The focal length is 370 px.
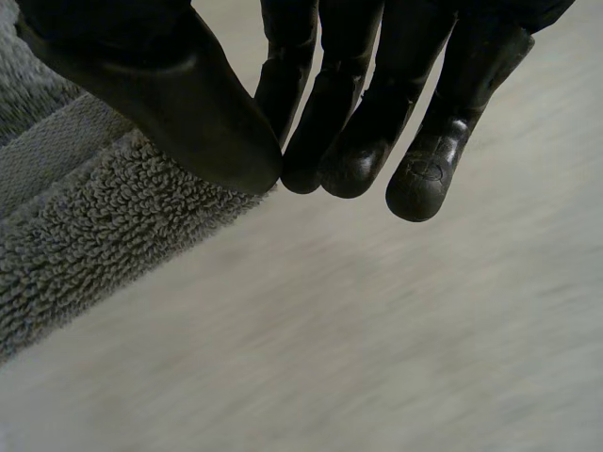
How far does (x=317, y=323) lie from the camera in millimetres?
553

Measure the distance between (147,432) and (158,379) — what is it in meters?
0.068

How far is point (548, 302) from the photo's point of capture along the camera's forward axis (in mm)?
602

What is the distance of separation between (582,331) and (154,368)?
26.28 inches

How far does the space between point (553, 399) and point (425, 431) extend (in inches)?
8.42

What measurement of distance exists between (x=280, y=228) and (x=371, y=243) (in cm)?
14.7

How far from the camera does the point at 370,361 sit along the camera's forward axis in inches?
21.61

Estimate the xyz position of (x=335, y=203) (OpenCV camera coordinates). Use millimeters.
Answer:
(61, -31, 599)

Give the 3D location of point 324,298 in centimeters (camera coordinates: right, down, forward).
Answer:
(4.0, 11.5, 56.2)

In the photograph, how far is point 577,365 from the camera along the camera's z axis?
1.914ft

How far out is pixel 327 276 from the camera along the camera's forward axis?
570 millimetres

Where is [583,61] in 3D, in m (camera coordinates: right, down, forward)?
(0.552, -0.312, 0.712)

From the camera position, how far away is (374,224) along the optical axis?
23.54 inches

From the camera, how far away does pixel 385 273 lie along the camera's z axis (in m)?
0.581

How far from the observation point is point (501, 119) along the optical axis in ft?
2.196

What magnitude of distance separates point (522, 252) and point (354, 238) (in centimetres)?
28.8

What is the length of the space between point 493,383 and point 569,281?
22.1cm

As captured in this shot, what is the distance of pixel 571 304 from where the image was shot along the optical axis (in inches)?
23.83
